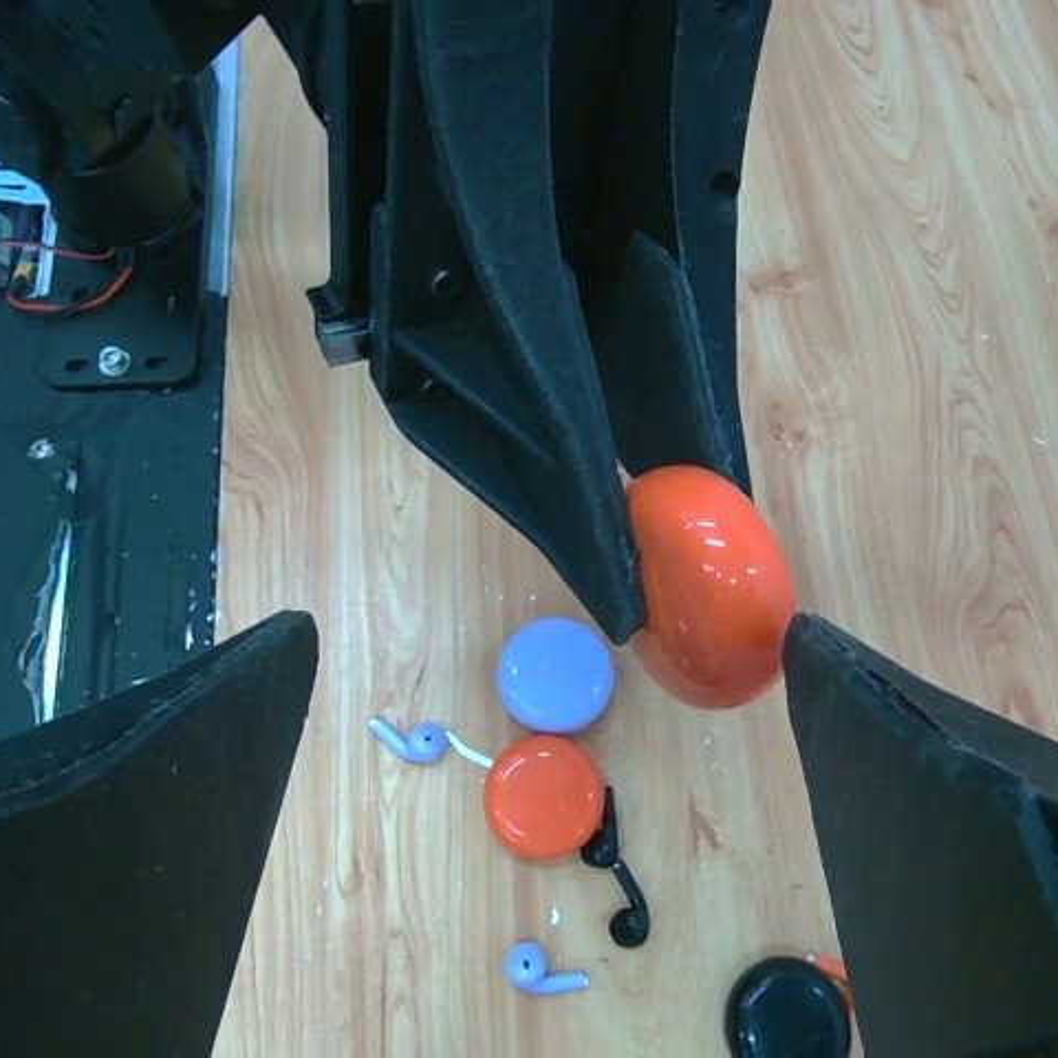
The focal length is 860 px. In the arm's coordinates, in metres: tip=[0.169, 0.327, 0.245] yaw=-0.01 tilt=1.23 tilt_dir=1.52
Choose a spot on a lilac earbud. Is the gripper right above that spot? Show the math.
Lilac earbud: pixel (525, 964)
Going straight down, the gripper lands at: (502, 757)
Offset right in the picture ~ 0.012 m
Offset up in the picture ~ -0.078 m
Picture right, in the arm's axes = (cos(yaw), sin(yaw)) = (cos(-0.01), sin(-0.01)) = (1.000, -0.010)
Picture up, in the arm's axes = (-sin(yaw), cos(yaw)) = (0.010, 1.000)
Move = offset right * picture right + offset up * picture up = 0.012 * (1.000, -0.010) + (-0.078) * (0.010, 1.000) = (0.011, -0.078) m
Goal = tip + move = (0.169, 0.327) + (0.011, -0.078) = (0.180, 0.249) m
Distance to move = sqrt(0.011**2 + (-0.078)**2) = 0.079 m
Lined up (within 0.02 m)? 0.079 >= 0.02, so no
